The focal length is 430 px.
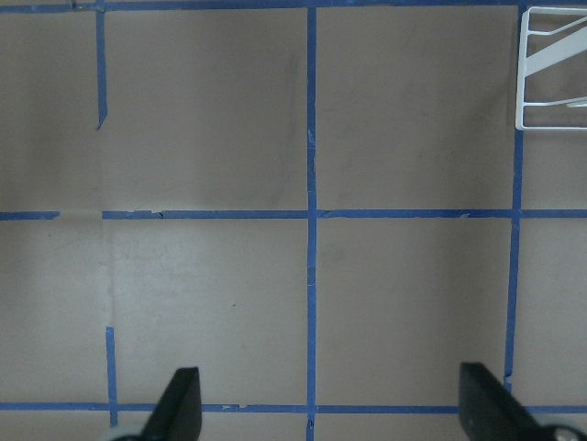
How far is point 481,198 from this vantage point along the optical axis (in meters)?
0.496

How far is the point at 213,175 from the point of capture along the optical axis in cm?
50.1

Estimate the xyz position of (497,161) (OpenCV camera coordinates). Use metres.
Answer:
(0.233, -0.068, 0.492)

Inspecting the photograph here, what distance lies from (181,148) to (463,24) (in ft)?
1.152

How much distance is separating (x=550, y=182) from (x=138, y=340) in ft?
1.716

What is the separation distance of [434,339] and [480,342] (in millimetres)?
55

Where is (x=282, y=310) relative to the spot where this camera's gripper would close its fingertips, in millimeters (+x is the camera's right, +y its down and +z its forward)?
(-28, 50, 353)

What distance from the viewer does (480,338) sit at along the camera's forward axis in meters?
0.511

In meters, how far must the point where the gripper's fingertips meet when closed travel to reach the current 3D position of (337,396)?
0.395

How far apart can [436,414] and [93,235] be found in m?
0.468

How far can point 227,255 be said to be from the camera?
1.670 feet

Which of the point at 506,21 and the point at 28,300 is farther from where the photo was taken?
the point at 28,300

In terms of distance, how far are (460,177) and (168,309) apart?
1.247ft

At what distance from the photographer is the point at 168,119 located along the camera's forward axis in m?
0.497

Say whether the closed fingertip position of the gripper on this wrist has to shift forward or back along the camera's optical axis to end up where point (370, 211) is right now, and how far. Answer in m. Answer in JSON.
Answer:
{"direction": "forward", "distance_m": 0.340}

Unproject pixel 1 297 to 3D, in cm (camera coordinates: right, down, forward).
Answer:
(-36.0, 9.4, 51.9)

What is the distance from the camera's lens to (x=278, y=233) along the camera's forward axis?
505mm

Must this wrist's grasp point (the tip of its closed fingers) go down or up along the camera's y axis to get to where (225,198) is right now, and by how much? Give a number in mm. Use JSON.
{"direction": "up", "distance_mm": 83}

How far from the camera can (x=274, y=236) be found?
0.506 m

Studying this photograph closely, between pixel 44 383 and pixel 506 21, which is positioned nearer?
pixel 506 21

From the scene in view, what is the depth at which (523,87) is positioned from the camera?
0.474 meters

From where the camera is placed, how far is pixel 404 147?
493 millimetres

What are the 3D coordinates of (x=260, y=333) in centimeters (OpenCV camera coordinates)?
(-4.3, 13.7, 51.6)

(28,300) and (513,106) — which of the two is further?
(28,300)

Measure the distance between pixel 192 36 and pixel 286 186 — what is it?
0.203 m
